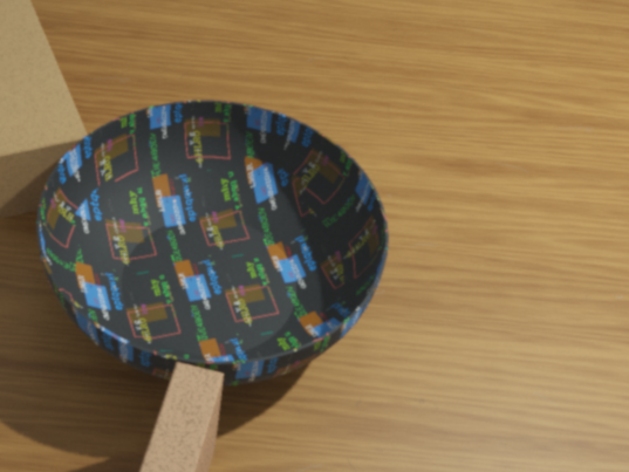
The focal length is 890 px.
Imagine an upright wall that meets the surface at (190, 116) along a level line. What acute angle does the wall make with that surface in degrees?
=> ~6°
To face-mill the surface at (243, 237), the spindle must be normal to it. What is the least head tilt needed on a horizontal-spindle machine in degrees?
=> ~90°
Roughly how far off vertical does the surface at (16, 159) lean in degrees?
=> ~0°
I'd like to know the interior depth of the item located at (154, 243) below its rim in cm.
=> ~5.5 centimetres
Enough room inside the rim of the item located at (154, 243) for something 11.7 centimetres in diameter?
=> yep
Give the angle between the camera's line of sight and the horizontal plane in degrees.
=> ~48°
